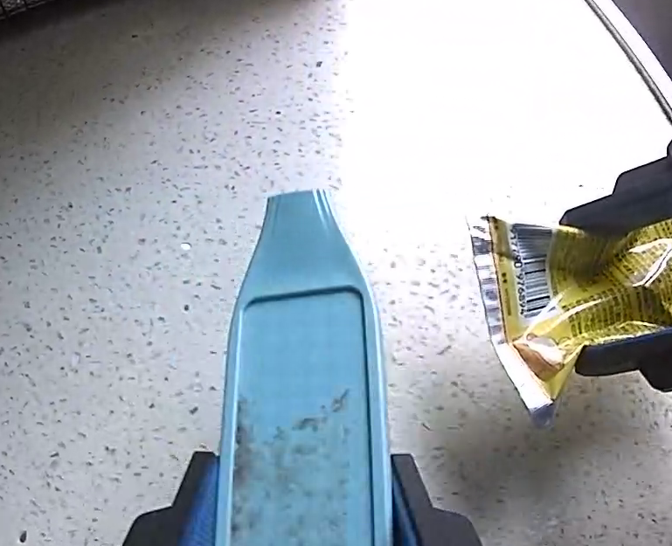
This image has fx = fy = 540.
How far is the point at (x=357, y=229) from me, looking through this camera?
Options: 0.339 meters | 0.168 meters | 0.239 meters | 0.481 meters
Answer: 0.168 meters
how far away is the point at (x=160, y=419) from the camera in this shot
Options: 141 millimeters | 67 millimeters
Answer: 141 millimeters
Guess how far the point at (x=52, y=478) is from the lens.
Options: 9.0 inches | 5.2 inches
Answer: 5.2 inches
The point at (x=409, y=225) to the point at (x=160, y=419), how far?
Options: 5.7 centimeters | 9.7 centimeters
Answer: 9.7 centimeters
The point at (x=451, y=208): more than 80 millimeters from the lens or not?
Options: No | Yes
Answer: Yes
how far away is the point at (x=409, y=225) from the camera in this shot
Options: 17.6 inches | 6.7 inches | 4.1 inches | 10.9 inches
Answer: 6.7 inches
